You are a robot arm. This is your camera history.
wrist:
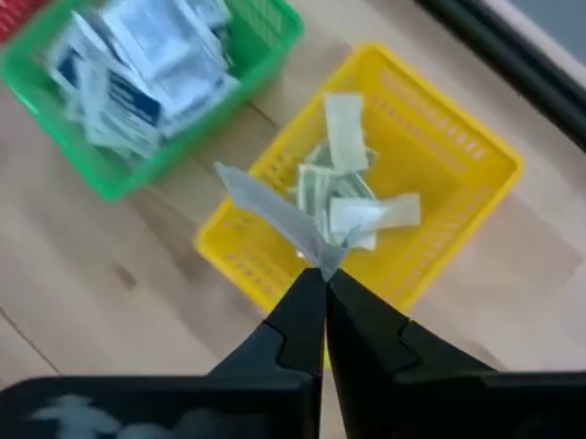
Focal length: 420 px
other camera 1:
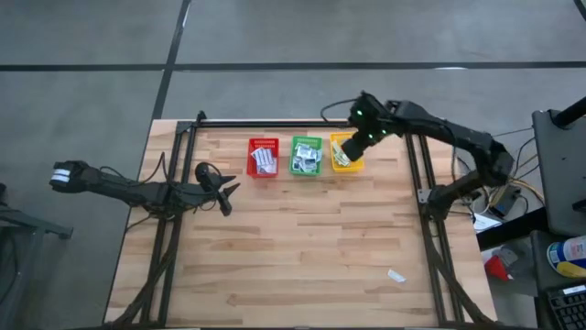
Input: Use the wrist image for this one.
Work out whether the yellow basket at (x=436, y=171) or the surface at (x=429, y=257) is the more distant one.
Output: The yellow basket at (x=436, y=171).
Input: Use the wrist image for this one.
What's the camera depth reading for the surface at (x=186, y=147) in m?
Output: 0.263 m.
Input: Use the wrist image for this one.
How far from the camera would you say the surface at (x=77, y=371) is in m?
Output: 0.286 m.
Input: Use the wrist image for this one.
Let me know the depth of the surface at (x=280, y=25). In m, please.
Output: 0.244 m.
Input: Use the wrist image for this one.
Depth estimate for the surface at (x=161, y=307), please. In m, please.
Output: 0.286 m.
